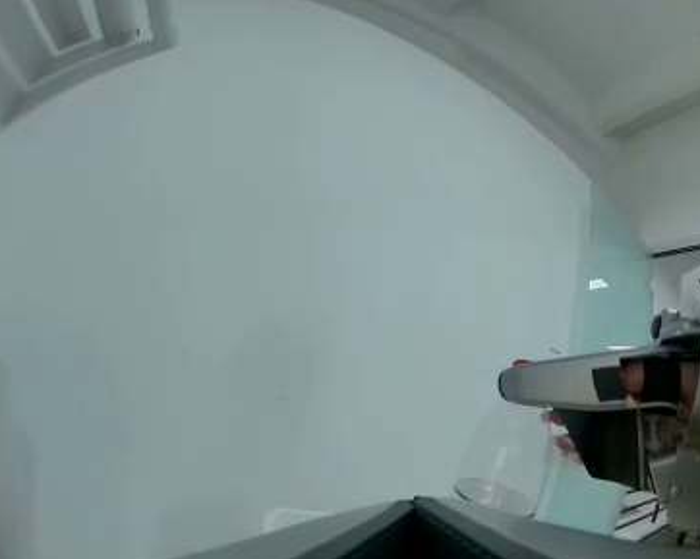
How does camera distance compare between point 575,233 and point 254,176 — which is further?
point 575,233

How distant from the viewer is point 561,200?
124.5 cm

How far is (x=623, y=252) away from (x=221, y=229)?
1914 mm

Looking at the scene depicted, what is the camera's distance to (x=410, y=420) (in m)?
0.824

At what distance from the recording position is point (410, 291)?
0.918 metres

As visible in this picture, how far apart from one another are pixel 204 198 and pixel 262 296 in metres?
0.324

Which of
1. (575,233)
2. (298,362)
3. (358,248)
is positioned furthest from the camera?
(575,233)

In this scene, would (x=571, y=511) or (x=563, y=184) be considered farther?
(x=563, y=184)

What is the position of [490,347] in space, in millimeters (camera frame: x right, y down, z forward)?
(505, 232, 956)

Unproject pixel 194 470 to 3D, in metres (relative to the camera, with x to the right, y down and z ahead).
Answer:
(-0.444, 0.477, 0.652)

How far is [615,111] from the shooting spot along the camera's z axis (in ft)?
5.073

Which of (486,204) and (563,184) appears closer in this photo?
(486,204)

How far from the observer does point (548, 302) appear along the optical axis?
108.5 cm

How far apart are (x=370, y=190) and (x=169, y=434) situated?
0.908m

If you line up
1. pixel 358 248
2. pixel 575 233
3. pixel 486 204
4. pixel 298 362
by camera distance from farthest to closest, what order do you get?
pixel 575 233 → pixel 486 204 → pixel 358 248 → pixel 298 362

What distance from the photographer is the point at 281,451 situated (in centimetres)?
71.8

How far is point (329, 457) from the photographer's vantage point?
0.743 m

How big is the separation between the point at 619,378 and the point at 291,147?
0.983 meters

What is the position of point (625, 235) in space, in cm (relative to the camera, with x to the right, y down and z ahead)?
(155.9, -36.5, 128.3)

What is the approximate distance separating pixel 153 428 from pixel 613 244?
2118 millimetres

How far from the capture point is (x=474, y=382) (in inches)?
35.92

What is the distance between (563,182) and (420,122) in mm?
839

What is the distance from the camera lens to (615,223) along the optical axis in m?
1.264
